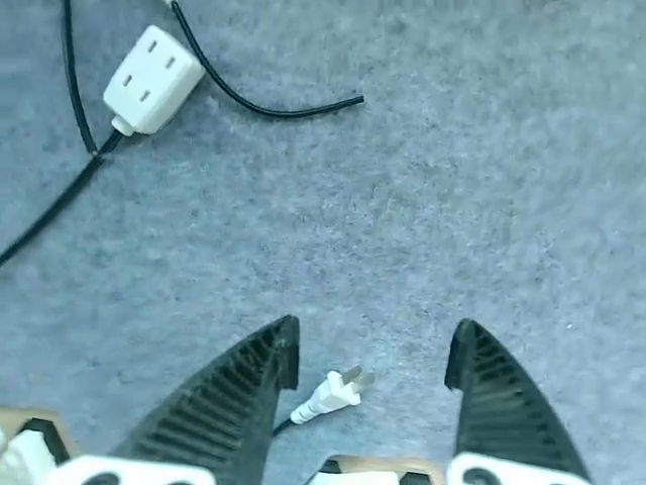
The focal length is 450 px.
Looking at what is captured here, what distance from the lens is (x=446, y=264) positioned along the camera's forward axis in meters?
0.25

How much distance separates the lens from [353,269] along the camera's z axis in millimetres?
254

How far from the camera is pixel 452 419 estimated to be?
261 millimetres

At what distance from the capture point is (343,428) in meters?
0.26

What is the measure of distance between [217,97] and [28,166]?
114 millimetres

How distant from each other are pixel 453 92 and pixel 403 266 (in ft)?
0.32

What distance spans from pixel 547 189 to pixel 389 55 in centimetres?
11.1

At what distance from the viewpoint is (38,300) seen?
26.2cm

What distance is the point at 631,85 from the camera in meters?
0.24

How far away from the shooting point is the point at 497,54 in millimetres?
240

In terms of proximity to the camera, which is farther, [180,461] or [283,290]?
[283,290]

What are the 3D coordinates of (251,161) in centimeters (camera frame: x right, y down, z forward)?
(-4.7, -4.5, 25.1)

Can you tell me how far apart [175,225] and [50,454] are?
150 millimetres

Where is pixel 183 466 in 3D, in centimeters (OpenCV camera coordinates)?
(-2.5, 3.7, 7.6)

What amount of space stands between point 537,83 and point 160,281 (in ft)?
0.76

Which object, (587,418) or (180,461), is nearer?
(180,461)

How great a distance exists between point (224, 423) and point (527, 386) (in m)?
0.07

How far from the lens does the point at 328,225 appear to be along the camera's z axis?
0.25m

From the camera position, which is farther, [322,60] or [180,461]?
[322,60]

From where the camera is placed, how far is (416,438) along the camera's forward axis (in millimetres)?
261

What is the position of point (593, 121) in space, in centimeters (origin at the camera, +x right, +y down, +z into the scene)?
(13.6, -6.4, 24.2)
